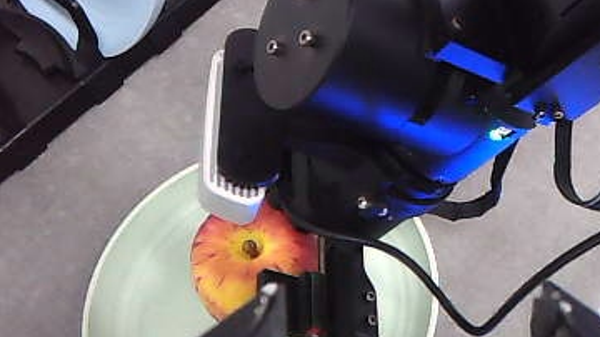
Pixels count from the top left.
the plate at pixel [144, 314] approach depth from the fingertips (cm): 27.2
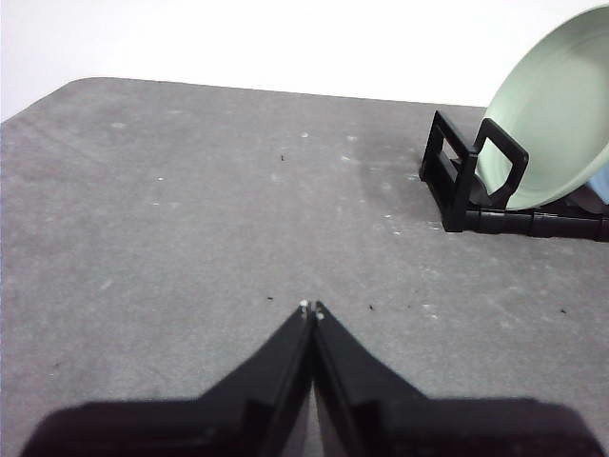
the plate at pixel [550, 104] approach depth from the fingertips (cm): 34.1
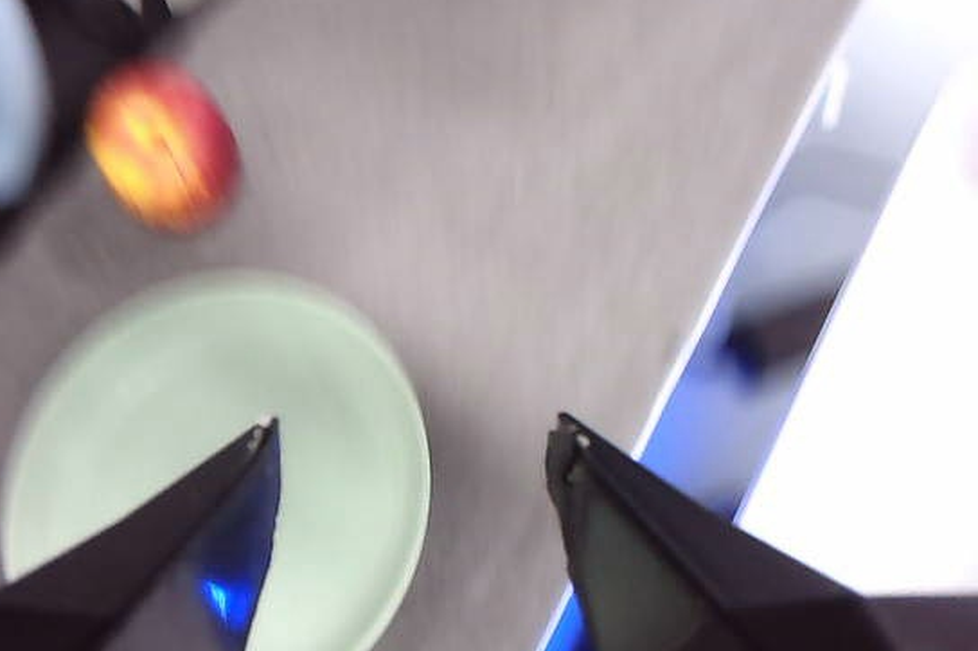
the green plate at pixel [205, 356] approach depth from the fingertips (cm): 27.6
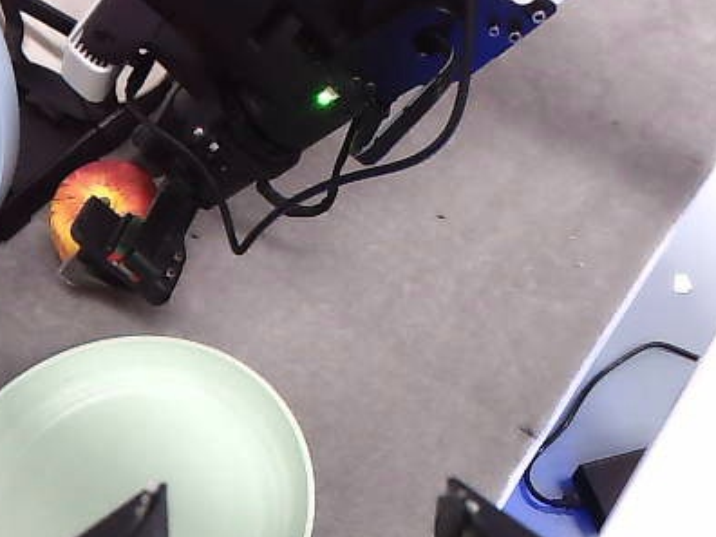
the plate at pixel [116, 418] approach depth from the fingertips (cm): 31.7
